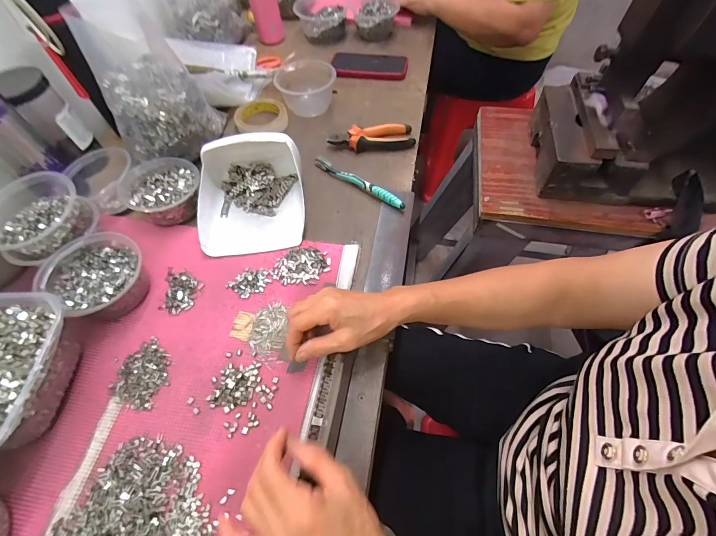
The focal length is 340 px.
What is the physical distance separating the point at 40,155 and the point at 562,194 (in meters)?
0.82

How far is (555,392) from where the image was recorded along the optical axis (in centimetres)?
44.5

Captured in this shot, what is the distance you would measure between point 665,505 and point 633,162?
0.48m

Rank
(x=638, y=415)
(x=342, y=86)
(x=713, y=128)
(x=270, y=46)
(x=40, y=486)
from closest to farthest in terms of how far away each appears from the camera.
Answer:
1. (x=638, y=415)
2. (x=40, y=486)
3. (x=713, y=128)
4. (x=342, y=86)
5. (x=270, y=46)

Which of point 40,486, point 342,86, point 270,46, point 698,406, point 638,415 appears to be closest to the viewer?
point 698,406

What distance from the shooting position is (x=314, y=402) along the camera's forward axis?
14.35 inches

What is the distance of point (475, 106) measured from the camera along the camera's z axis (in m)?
1.31

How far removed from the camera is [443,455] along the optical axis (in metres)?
0.54

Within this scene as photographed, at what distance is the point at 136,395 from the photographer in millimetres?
383

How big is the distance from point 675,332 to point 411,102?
0.60 metres

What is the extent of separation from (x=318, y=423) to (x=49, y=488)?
280 millimetres

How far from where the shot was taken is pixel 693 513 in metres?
0.19

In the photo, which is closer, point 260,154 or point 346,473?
point 346,473

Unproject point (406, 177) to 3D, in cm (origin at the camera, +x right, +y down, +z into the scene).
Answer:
(8.1, -15.3, 56.8)

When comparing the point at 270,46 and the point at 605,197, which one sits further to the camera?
the point at 270,46

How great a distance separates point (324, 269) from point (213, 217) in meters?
0.19

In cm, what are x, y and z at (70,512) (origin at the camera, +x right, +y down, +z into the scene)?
(-27.9, 23.8, 32.8)

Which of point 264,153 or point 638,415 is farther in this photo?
point 264,153

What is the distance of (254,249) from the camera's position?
1.613 ft

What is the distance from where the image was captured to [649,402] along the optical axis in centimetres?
24.6

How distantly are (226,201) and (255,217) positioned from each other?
56 mm

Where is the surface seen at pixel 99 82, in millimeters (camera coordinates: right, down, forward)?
(-399, -287, 520)

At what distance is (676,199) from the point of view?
54.1 centimetres
